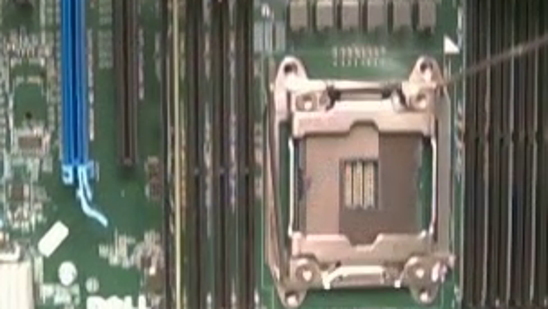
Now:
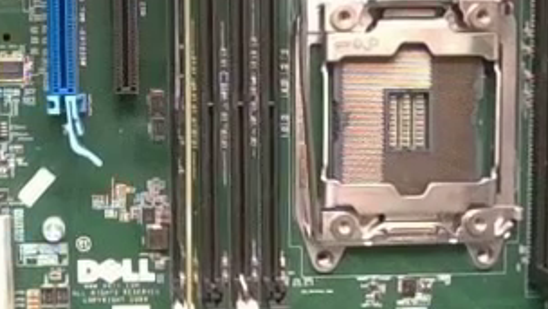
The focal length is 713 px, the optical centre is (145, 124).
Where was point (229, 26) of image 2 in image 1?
[212, 107]
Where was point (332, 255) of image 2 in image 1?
[298, 294]
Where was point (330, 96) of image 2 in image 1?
[295, 165]
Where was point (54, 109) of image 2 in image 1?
[69, 178]
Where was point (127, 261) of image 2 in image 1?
[128, 298]
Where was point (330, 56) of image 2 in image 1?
[295, 132]
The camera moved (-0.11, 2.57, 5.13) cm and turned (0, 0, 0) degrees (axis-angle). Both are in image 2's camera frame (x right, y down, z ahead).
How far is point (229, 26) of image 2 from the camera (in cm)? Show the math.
Match in image 1: (212, 107)
Lens distortion: small
Without the rotation = (212, 107) rotated by (0, 0, 0) degrees = (212, 107)
Shift in y = 107 - 26 = 81 px
Pixels from centre = 107 - 124 = -17 px
Depth = (focal length · move down - pixels from centre · move ahead) / shift = (713 · 2.57 - (-17) · 5.13) / 81 = (1832.41 - (-87.21)) / 81 = 1919.62 / 81 = 23.7 cm
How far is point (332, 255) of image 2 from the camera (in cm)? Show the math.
Match in image 1: (298, 294)
Lens distortion: small
Without the rotation = (298, 294) rotated by (0, 0, 0) degrees = (298, 294)
Shift in y = 294 - 255 = 39 px
Pixels from centre = 294 - 124 = 170 px
Depth = (focal length · move down - pixels from centre · move ahead) / shift = (713 · 2.57 - 170 · 5.13) / 39 = (1832.41 - 872.1) / 39 = 960.31 / 39 = 24.6 cm
